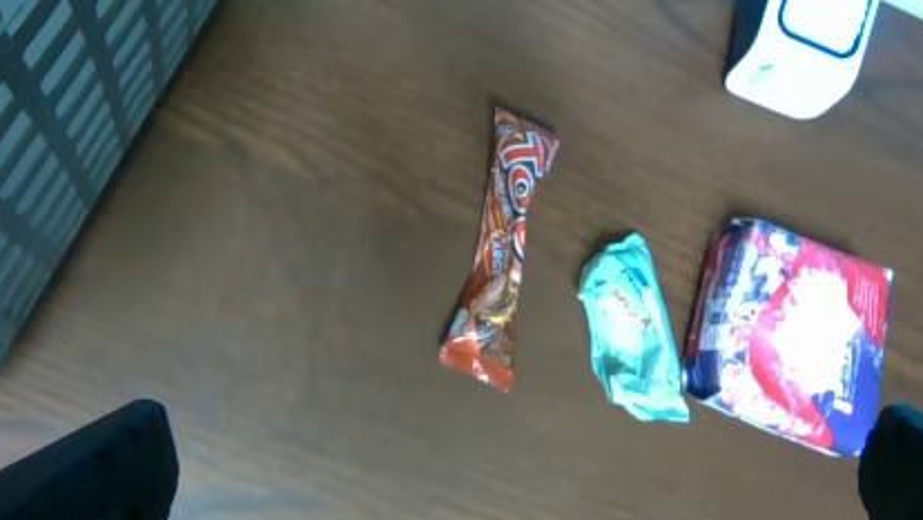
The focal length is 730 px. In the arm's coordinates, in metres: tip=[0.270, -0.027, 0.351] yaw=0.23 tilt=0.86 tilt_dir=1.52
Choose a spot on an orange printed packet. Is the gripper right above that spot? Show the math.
Orange printed packet: pixel (475, 351)
Where the gripper would land: (316, 453)
Error right in the picture ~ 0.088 m
Error up in the picture ~ 0.059 m
Picture right, in the arm's axes = (cos(yaw), sin(yaw)) = (cos(0.23), sin(0.23)) = (0.974, 0.228)
Picture up, in the arm's axes = (-sin(yaw), cos(yaw)) = (-0.228, 0.974)
Move = error right * picture right + error up * picture up = 0.088 * (0.974, 0.228) + 0.059 * (-0.228, 0.974) = (0.072, 0.078) m
Target = tip + move = (0.270, -0.027) + (0.072, 0.078) = (0.342, 0.051) m
Distance to move = sqrt(0.072**2 + 0.078**2) = 0.106 m
Lined up (within 0.02 m)? 0.106 >= 0.02, so no
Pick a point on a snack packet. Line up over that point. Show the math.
Snack packet: pixel (634, 347)
Where the gripper would land: (316, 453)
Error right in the picture ~ 0.189 m
Error up in the picture ~ 0.065 m
Picture right, in the arm's axes = (cos(yaw), sin(yaw)) = (cos(0.23), sin(0.23)) = (0.974, 0.228)
Picture up, in the arm's axes = (-sin(yaw), cos(yaw)) = (-0.228, 0.974)
Move = error right * picture right + error up * picture up = 0.189 * (0.974, 0.228) + 0.065 * (-0.228, 0.974) = (0.169, 0.106) m
Target = tip + move = (0.270, -0.027) + (0.169, 0.106) = (0.439, 0.079) m
Distance to move = sqrt(0.169**2 + 0.106**2) = 0.199 m
Lined up already (within 0.02 m)? 0.199 >= 0.02, so no
